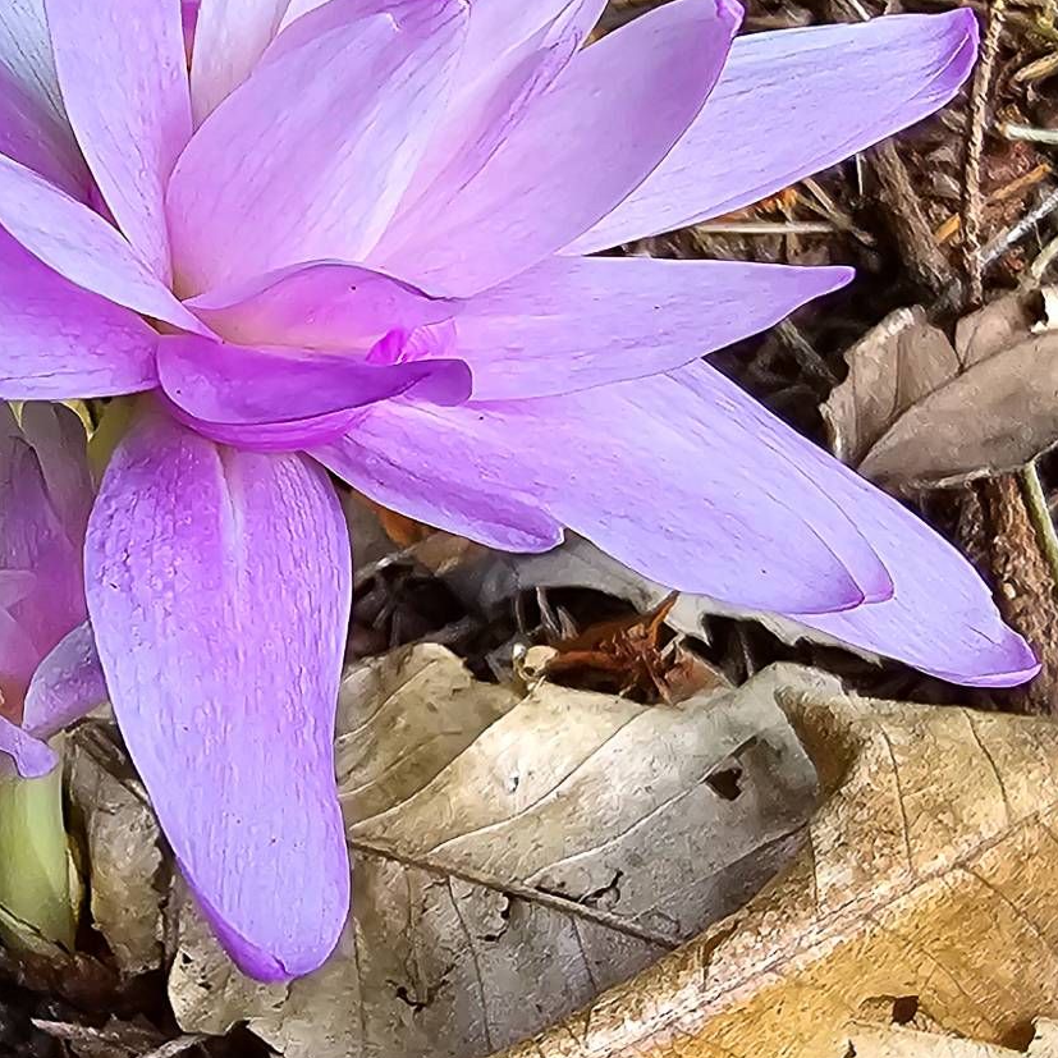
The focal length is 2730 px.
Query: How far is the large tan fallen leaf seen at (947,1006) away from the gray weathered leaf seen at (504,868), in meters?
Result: about 0.045m
